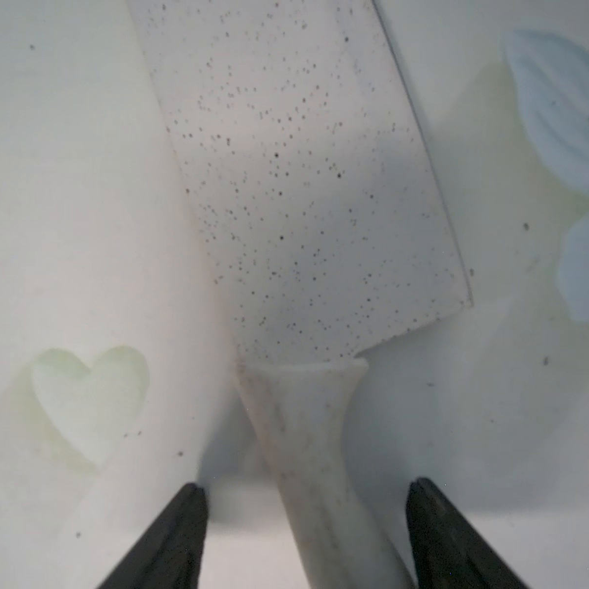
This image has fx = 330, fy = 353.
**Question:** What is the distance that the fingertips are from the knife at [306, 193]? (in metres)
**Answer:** 0.080 metres

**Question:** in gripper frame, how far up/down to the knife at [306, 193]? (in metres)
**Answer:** up 0.070 metres

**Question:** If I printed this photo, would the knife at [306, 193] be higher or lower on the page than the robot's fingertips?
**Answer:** higher

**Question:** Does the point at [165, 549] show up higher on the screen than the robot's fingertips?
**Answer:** no

